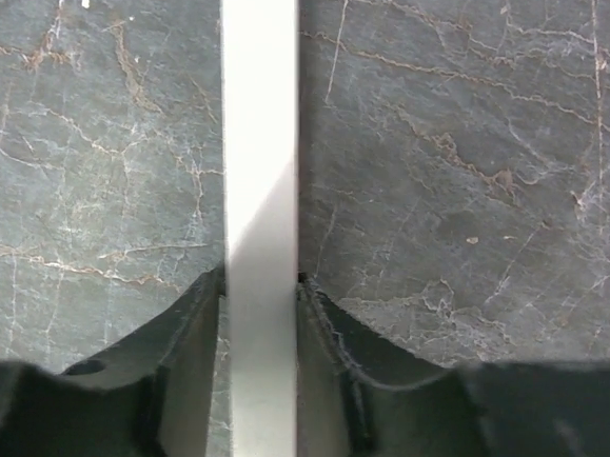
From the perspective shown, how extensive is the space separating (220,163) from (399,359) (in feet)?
0.301

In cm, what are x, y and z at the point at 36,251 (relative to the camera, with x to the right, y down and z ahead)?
(-9.0, 0.8, 14.5)

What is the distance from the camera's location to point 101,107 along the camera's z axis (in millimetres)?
141

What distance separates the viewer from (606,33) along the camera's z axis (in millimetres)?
154

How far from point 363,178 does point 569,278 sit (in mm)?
80

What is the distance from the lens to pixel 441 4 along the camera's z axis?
0.148 metres

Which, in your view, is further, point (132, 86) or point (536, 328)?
point (536, 328)

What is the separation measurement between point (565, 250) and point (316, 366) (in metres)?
0.119

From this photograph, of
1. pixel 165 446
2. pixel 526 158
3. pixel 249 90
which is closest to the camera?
pixel 165 446

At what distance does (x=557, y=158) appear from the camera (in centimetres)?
15.9

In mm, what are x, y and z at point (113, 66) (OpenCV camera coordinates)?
(-61, -52, 139)

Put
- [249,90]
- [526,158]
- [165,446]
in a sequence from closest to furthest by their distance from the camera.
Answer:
[165,446] < [249,90] < [526,158]

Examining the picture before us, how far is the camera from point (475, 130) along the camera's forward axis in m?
0.155

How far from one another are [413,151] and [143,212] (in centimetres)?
9.1

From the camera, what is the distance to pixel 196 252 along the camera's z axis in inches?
5.93

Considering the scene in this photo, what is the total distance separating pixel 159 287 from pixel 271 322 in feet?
0.131

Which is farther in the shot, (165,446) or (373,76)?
(373,76)

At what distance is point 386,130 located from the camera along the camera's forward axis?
0.497ft

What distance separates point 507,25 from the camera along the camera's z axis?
0.495ft

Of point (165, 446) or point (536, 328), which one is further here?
point (536, 328)

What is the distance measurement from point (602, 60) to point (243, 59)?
116 mm

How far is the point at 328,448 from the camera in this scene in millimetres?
74

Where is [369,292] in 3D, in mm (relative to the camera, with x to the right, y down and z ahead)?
(22, 22, 159)
